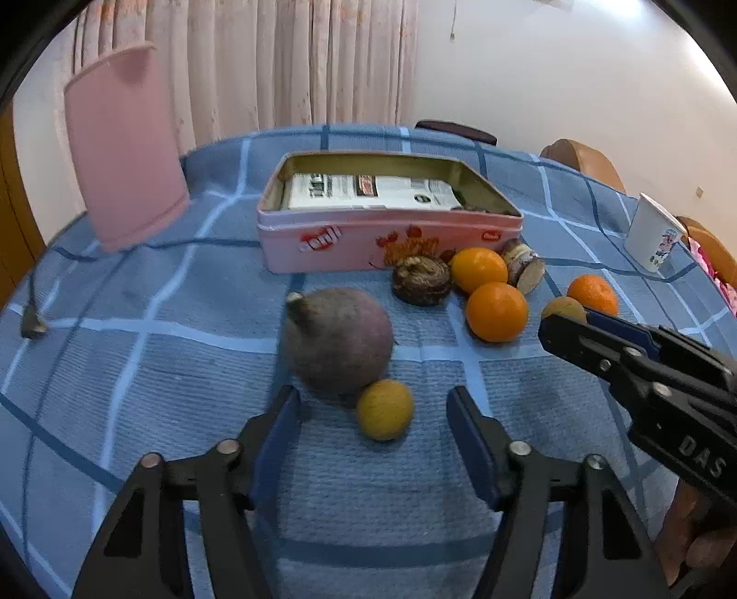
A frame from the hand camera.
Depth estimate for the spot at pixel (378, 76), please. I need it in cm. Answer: 146.4 centimeters.
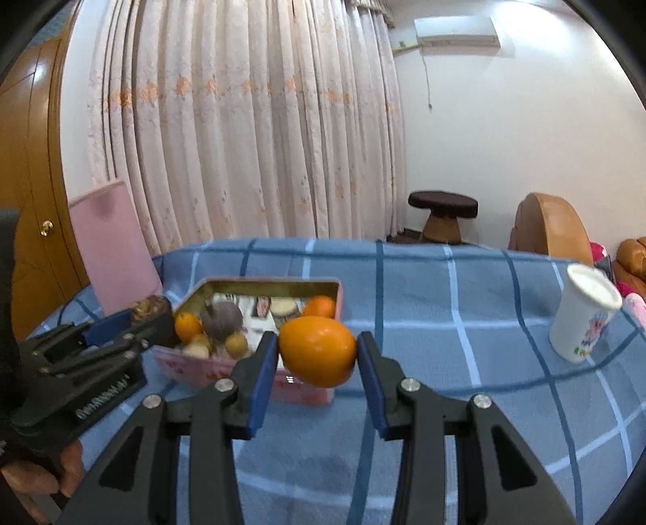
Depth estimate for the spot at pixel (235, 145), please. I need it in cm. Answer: 105.6 centimeters.
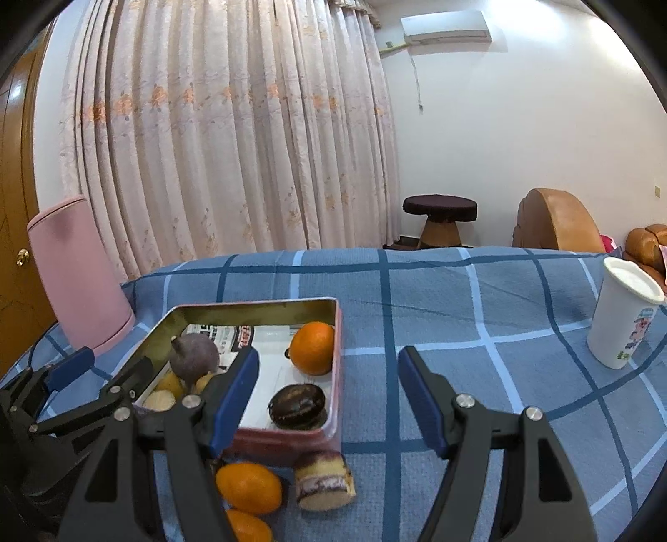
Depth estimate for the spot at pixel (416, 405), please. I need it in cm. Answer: 8.6 centimeters.
